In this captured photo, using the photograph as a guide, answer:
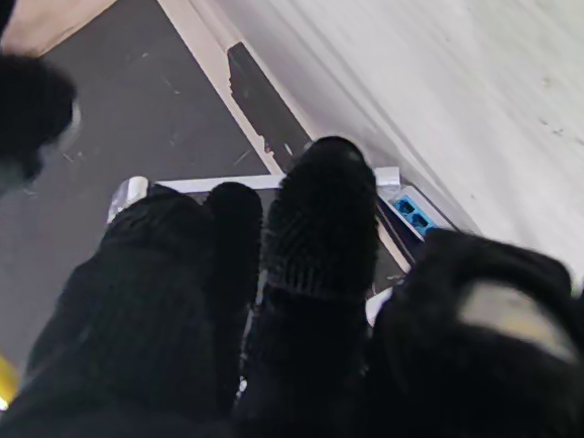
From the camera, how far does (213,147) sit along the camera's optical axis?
668 mm

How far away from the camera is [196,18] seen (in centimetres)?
70.6

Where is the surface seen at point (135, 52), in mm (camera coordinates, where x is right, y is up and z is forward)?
(-211, 224, 717)

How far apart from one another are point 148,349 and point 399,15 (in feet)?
0.689

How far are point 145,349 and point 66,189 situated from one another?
2.121 ft

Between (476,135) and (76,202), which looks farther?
(76,202)

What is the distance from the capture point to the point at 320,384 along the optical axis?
0.470 ft

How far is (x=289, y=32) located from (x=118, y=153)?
351 millimetres

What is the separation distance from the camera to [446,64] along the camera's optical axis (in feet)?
0.796

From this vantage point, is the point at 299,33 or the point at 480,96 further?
the point at 299,33

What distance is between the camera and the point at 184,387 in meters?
0.084

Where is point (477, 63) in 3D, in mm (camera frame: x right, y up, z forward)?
(72, 61, 221)

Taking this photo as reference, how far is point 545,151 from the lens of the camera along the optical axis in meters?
0.223

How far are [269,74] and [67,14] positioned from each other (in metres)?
0.350

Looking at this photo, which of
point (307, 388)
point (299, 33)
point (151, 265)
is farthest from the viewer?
point (299, 33)

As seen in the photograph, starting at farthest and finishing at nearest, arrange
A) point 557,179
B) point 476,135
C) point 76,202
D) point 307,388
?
1. point 76,202
2. point 476,135
3. point 557,179
4. point 307,388

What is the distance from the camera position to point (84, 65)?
0.721 meters

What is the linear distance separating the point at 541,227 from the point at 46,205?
1.912 ft

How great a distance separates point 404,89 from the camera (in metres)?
0.298

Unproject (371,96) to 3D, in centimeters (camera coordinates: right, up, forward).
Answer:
(4.9, 7.7, 34.9)

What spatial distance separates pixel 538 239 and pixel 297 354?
183mm

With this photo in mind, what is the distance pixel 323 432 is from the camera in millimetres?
137
